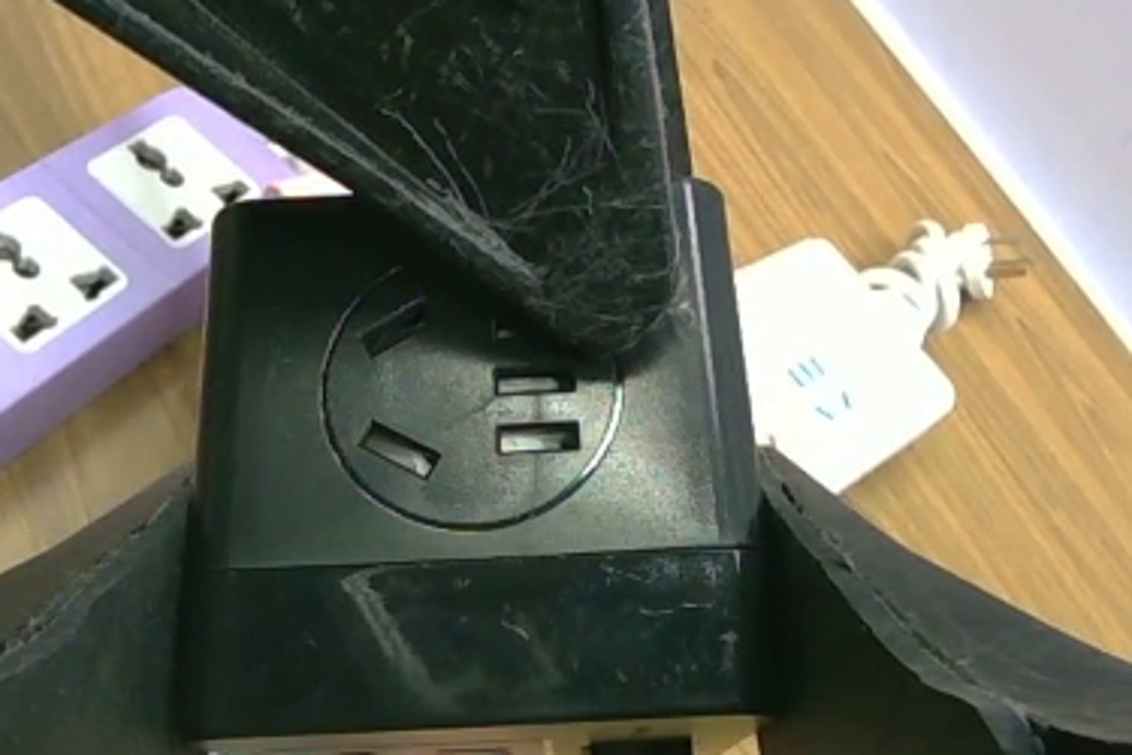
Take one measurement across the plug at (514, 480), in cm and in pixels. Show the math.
Actual size ≈ 5.6 cm
Edge pixels: (198, 493), (753, 471)
Apparent size = √((753 − 198)² + (493 − 471)²) = 555 px
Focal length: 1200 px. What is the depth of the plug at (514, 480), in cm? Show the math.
Distance = focal length × actual size / apparent size = 1200 × 5.6 / 555 = 12.1 cm
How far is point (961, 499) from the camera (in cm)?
43.2
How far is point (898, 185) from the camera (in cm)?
54.4
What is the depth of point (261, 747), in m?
0.12
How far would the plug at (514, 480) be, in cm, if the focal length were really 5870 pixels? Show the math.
Distance = focal length × actual size / apparent size = 5870 × 5.6 / 555 = 59.2 cm
